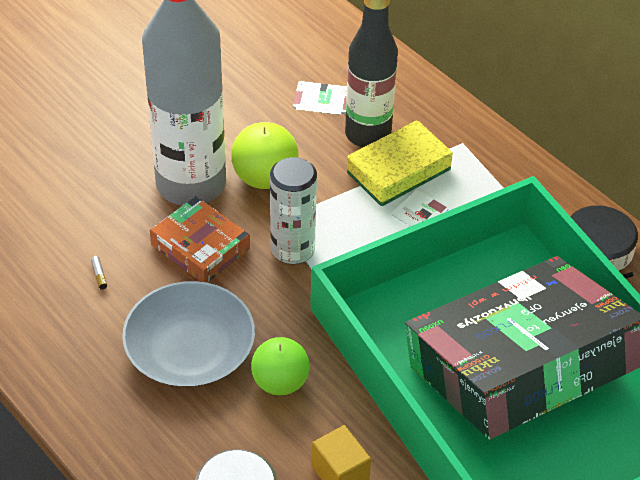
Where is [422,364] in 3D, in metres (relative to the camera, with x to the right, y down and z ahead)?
(0.112, 0.136, 1.559)

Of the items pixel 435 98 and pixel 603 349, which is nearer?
pixel 603 349

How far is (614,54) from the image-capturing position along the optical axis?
2.09 m

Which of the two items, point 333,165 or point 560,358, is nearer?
point 560,358

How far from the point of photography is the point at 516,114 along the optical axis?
234.2cm

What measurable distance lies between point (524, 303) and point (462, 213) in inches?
5.94

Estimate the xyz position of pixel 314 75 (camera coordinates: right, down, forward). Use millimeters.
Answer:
(-7, -220, 1915)

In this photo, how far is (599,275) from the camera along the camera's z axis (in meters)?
1.62

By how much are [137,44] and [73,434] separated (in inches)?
24.84

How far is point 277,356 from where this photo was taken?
1536 millimetres

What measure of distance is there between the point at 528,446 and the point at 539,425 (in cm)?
3.1

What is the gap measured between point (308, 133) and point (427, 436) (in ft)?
1.72

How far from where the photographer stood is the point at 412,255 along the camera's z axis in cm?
166.5

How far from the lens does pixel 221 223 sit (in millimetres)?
1699

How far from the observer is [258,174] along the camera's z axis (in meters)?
1.73

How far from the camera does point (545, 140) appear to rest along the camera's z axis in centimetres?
231.6

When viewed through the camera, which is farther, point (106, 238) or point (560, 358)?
point (106, 238)
